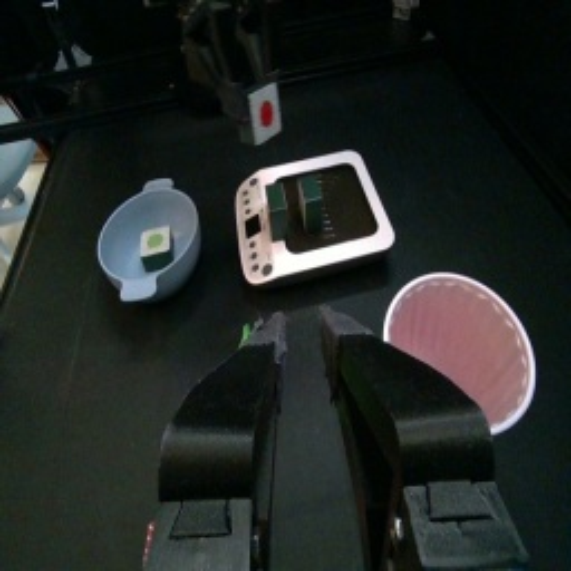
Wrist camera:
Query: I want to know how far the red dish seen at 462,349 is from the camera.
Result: roughly 295 mm
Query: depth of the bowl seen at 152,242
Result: roughly 432 mm
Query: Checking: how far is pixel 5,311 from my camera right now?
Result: roughly 432 mm
